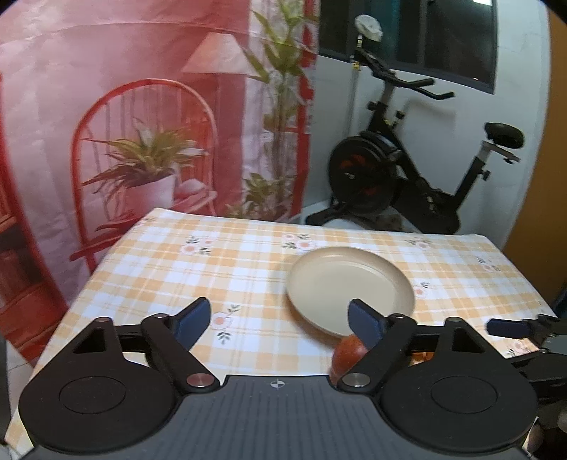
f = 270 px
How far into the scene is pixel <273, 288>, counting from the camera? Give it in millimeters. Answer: Pixel <273, 288> sits about 398 mm away.
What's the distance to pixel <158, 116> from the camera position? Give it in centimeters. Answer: I'd say 52.8 cm.
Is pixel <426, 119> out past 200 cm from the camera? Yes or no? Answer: no
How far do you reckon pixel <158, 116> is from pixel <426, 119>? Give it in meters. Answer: They're about 1.400 m apart.
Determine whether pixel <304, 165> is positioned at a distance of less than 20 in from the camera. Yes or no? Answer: no
